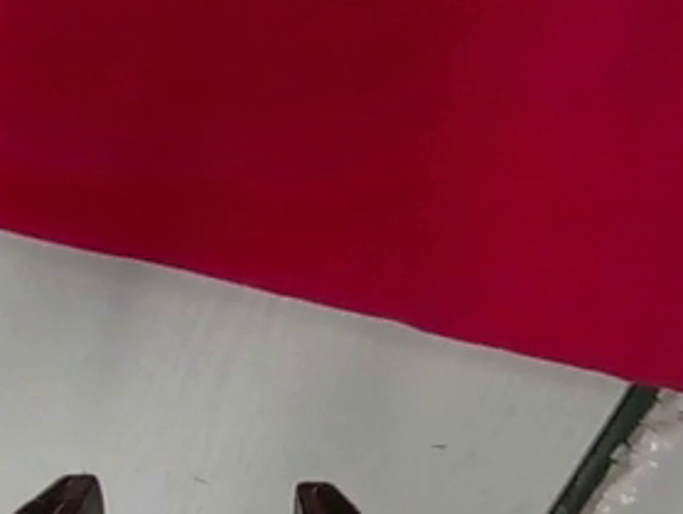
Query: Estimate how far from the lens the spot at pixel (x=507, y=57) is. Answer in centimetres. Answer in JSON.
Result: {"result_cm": 22.5}
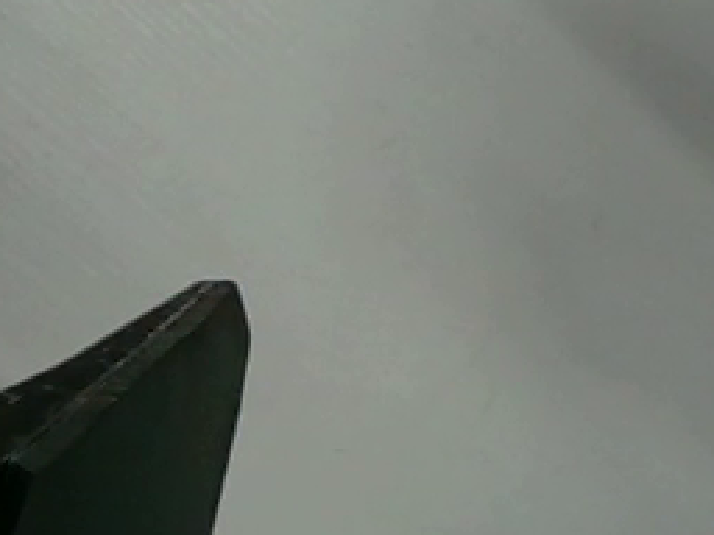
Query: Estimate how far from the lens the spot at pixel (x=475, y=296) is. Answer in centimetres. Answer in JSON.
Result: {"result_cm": 25.6}
